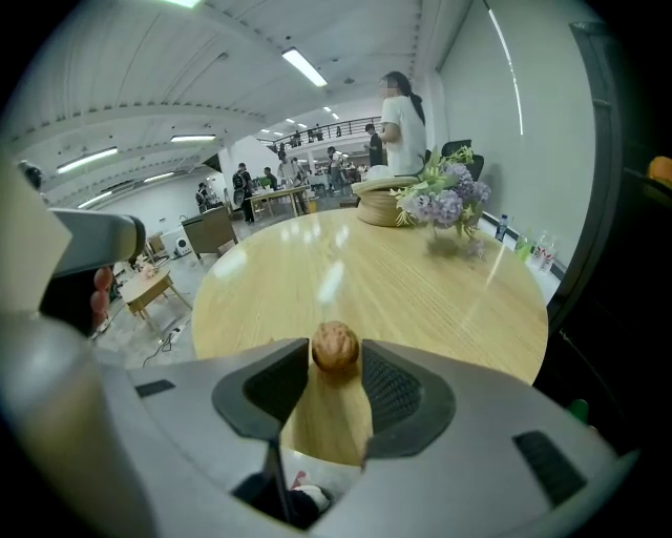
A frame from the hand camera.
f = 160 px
Let me know the depth of the surface at [440, 211]. Give it in metres. -> 0.173
What is the distance between the camera and the surface at [399, 273] (metres)? -> 0.193
how far is it the surface at [420, 216] to the surface at [377, 319]
Give it in metres. -> 0.141
